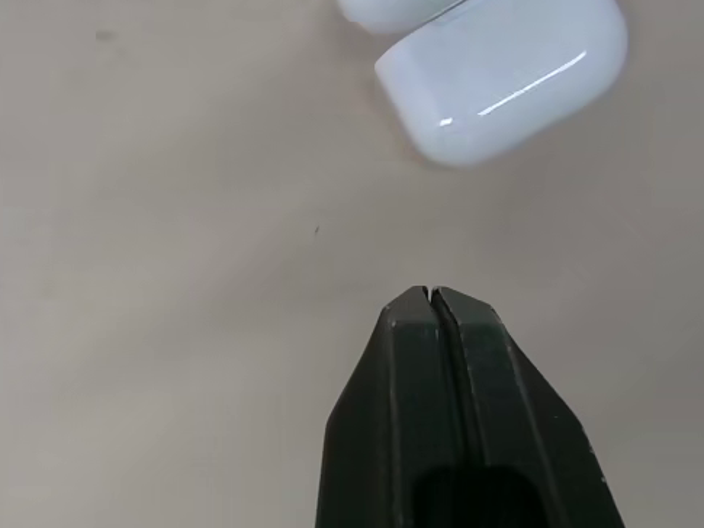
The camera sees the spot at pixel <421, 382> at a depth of 6.7 centimetres.
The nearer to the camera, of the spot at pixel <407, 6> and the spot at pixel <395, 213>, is the spot at pixel <407, 6>.
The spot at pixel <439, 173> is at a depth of 12.7 centimetres.
